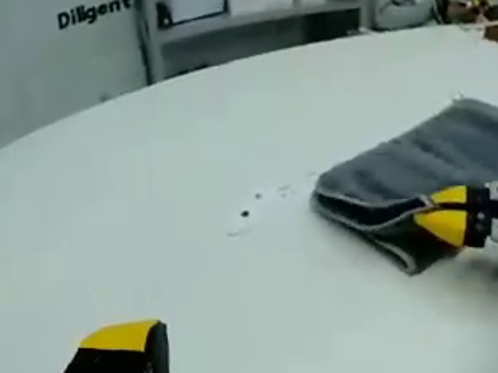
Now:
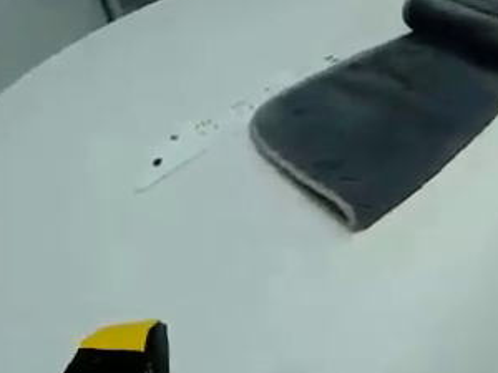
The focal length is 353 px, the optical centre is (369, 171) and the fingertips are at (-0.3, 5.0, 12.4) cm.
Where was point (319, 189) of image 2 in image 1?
[384, 243]
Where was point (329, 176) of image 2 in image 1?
[391, 234]
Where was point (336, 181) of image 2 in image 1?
[396, 238]
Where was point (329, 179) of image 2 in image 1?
[391, 237]
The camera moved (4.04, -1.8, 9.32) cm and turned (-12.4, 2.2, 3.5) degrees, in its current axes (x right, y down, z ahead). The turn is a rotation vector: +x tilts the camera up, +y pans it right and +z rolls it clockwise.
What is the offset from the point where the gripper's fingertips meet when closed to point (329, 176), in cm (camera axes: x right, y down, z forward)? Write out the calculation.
Same point in image 1: (391, 234)
Lens distortion: small
With the camera's turn undone = (391, 234) rotated by (12.4, -2.2, -3.5) degrees = (379, 156)
Parallax in x = 379 - 329 = 50 px
Pixels from centre = 379 - 369 = 10 px
Depth = (focal length * move right - pixels from centre * move ahead) / parallax = (353 * 4.04 - 10 * 9.32) / 50 = (1426.12 - 93.2) / 50 = 1332.92 / 50 = 26.7 cm
Right of the camera = (x - centre x) * depth / focal length = (329 - 369) * 26.7 / 353 = -3.0 cm
Down from the camera = (y - centre y) * depth / focal length = (176 - 171) * 26.7 / 353 = 0.4 cm
Offset = (right, down, depth) - fingertips = (-3.0, 0.4, 26.7) - (-0.3, 5.0, 12.4) = (-2.7, -4.6, 14.3) cm
If I closed now, would that point be between the fingertips? no
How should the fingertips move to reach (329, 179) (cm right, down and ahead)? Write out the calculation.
Same point in image 1: (391, 237)
Lens distortion: small
With the camera's turn undone = (391, 237) rotated by (12.4, -2.2, -3.5) degrees = (379, 159)
Parallax in x = 379 - 329 = 50 px
Pixels from centre = 379 - 369 = 10 px
Depth = (focal length * move right - pixels from centre * move ahead) / parallax = (353 * 4.04 - 10 * 9.32) / 50 = (1426.12 - 93.2) / 50 = 1332.92 / 50 = 26.7 cm
Right of the camera = (x - centre x) * depth / focal length = (329 - 369) * 26.7 / 353 = -3.0 cm
Down from the camera = (y - centre y) * depth / focal length = (179 - 171) * 26.7 / 353 = 0.6 cm
Offset = (right, down, depth) - fingertips = (-3.0, 0.6, 26.7) - (-0.3, 5.0, 12.4) = (-2.7, -4.4, 14.3) cm
If I closed now, would that point be between the fingertips? no
